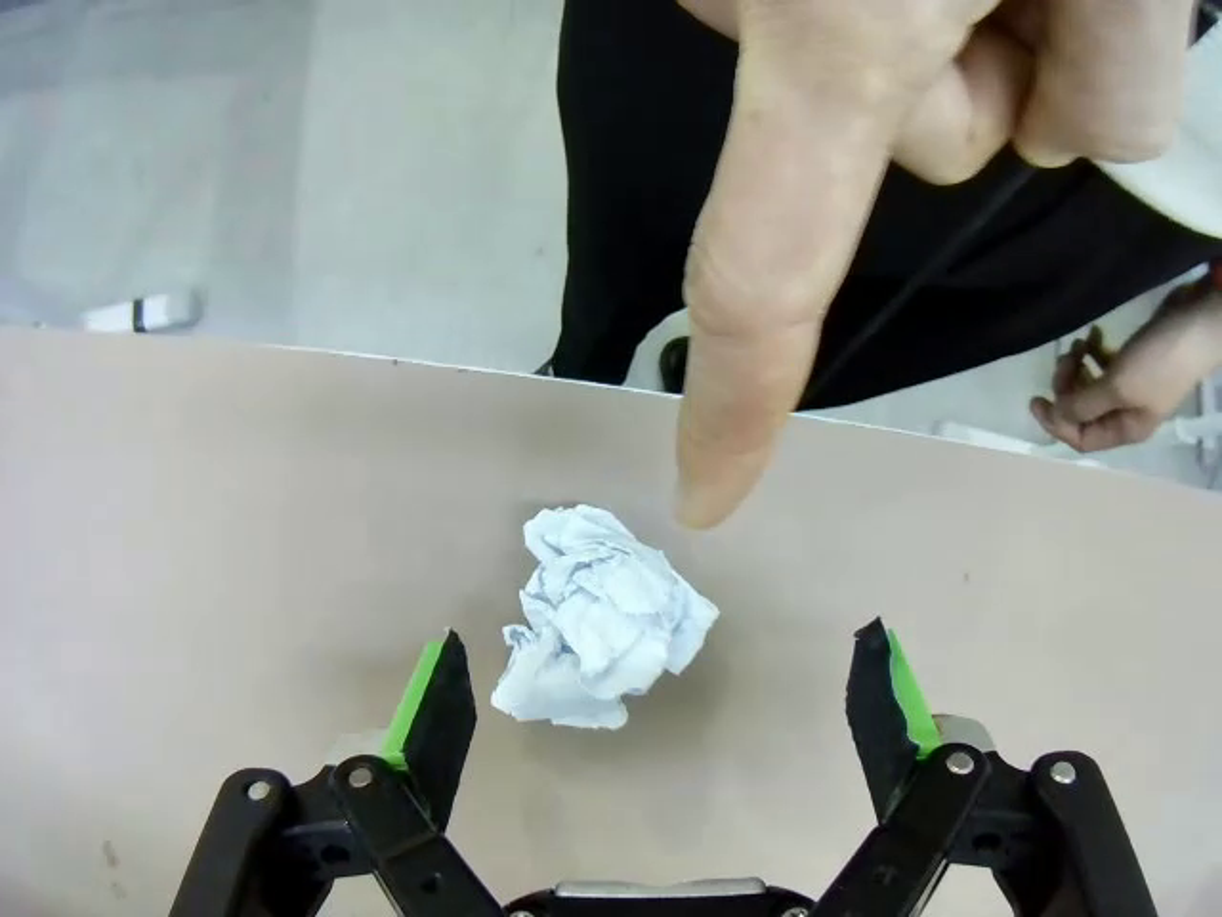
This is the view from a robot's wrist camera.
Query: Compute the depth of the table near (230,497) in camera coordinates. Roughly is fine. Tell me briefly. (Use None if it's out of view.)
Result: 176 mm or so.
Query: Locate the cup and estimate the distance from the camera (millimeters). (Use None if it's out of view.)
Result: None
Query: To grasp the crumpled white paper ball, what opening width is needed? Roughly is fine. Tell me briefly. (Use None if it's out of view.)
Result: 47 mm or so.
